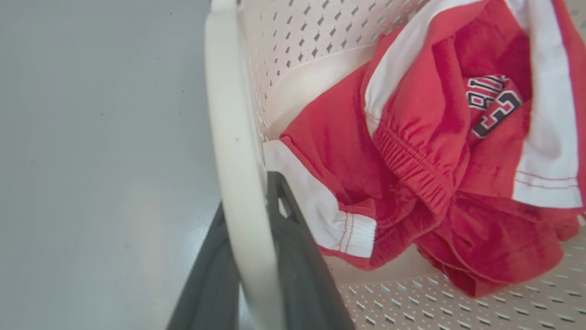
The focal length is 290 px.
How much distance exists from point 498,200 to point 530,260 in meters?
0.041

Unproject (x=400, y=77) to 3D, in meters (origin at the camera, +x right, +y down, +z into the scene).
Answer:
(0.058, -0.048, 0.162)

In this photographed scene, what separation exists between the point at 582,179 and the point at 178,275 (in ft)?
0.839

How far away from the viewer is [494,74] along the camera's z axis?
18.2 centimetres

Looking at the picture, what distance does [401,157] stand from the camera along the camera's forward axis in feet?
0.516

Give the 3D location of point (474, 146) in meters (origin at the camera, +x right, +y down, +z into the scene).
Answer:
(0.105, -0.011, 0.178)

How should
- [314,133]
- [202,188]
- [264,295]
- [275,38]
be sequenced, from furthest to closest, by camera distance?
[202,188] → [314,133] → [275,38] → [264,295]

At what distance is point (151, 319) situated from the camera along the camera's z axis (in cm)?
21.5

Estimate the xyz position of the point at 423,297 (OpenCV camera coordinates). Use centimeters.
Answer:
(8.0, 8.2, 19.5)

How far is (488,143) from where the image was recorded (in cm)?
17.2

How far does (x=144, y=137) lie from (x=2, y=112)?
11.7cm

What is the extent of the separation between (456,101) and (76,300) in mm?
286

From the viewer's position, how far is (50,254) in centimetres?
20.4

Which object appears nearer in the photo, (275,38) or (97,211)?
(275,38)

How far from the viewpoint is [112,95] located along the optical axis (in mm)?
209

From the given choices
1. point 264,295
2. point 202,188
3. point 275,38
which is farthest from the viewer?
point 202,188

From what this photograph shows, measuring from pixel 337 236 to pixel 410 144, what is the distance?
60mm

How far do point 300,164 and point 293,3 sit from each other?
0.278 ft

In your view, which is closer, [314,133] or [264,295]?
[264,295]

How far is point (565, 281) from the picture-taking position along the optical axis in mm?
192

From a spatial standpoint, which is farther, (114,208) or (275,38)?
(114,208)

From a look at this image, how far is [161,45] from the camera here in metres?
0.213

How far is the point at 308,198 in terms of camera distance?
0.514 ft
